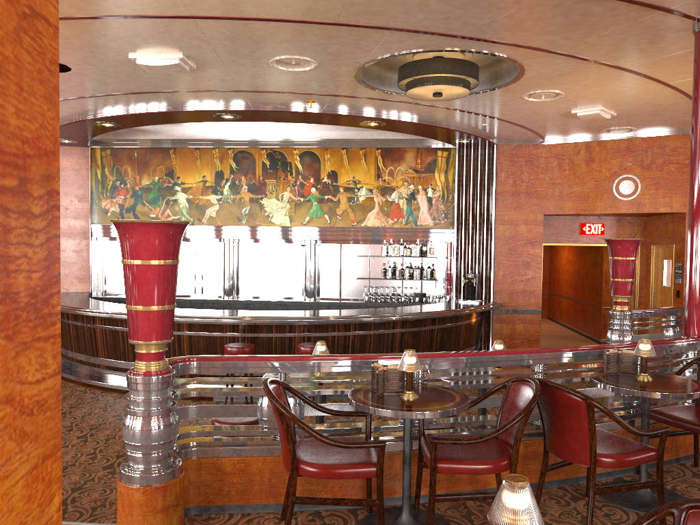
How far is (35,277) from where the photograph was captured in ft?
3.08

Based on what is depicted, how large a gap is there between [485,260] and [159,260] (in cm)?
746

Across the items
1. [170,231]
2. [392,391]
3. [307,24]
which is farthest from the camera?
[307,24]

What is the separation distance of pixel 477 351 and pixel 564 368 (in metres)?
0.66

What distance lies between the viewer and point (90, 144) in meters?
10.4

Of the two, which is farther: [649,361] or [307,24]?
[307,24]

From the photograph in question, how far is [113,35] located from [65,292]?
644cm

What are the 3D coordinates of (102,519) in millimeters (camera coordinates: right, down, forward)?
(-1713, 1716, 4189)

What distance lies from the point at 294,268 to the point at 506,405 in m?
7.41

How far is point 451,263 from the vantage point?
10.1 metres

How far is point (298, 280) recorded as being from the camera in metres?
10.5

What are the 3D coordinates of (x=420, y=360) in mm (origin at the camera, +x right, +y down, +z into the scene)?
(415, 531, 3589)

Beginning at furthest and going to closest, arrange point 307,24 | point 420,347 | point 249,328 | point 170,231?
point 420,347 → point 249,328 → point 307,24 → point 170,231

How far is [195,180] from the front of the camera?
10.4 metres

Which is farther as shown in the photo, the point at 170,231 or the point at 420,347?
the point at 420,347

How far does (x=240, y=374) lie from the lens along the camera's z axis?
24.6 ft

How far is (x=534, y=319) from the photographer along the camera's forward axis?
972 centimetres

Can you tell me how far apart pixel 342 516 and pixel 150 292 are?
5.34ft

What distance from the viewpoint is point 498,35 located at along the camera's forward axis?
4.83 m

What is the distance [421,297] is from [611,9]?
6.15 meters

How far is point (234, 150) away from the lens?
10.3 meters

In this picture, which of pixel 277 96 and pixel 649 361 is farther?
pixel 277 96

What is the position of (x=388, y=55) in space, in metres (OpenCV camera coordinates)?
(0.34, -1.91, 5.38)
